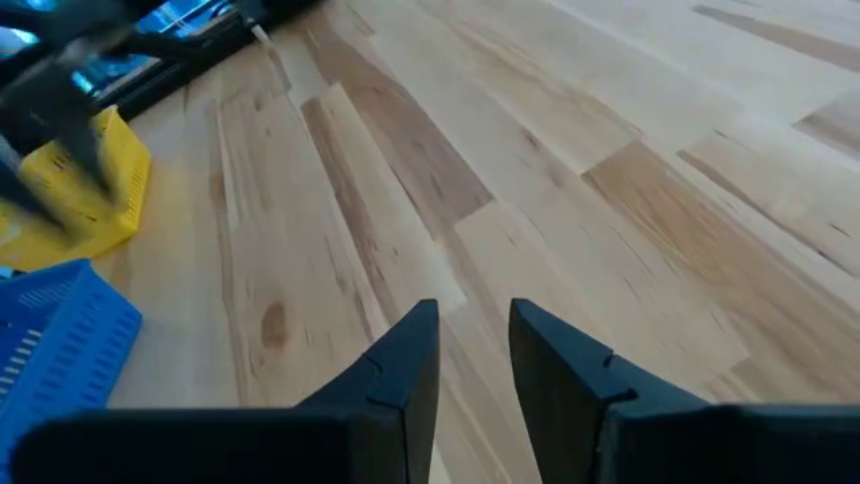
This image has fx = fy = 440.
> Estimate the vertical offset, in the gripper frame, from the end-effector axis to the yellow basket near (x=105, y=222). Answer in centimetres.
down: 5.7 centimetres
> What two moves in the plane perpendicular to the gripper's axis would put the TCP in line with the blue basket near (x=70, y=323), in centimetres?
left: 23.2 centimetres, down: 8.1 centimetres
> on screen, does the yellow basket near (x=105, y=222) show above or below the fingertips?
above
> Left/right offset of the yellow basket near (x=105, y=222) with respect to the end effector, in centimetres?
left: 29.1 centimetres
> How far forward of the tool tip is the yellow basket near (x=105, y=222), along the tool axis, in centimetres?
approximately 25.1 centimetres
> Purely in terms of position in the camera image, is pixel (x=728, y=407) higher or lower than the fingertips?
lower
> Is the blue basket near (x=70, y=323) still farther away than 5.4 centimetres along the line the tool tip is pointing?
yes
